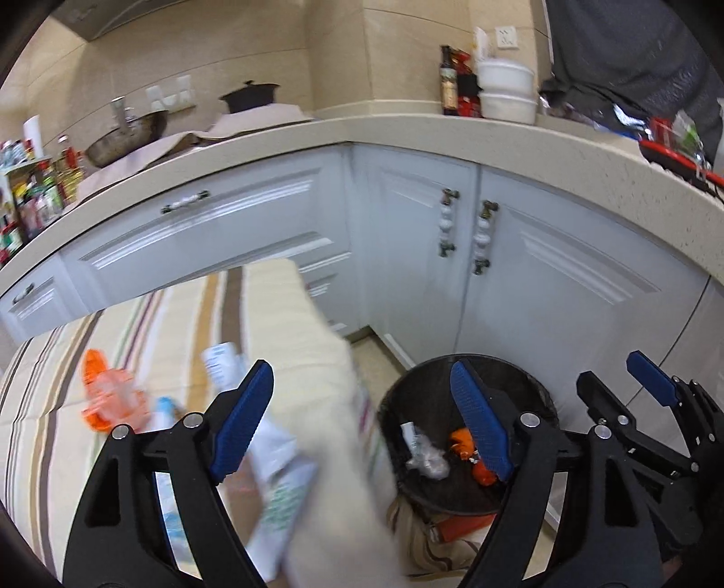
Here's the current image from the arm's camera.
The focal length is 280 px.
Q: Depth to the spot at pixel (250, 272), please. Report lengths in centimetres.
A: 36.8cm
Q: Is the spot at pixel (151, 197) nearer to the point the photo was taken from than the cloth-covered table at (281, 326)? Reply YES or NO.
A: NO
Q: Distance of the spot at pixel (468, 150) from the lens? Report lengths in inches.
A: 12.6in
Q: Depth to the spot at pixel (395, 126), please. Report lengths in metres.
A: 0.428m
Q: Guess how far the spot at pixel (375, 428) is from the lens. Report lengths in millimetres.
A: 254mm
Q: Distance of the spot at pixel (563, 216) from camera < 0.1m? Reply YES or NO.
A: NO
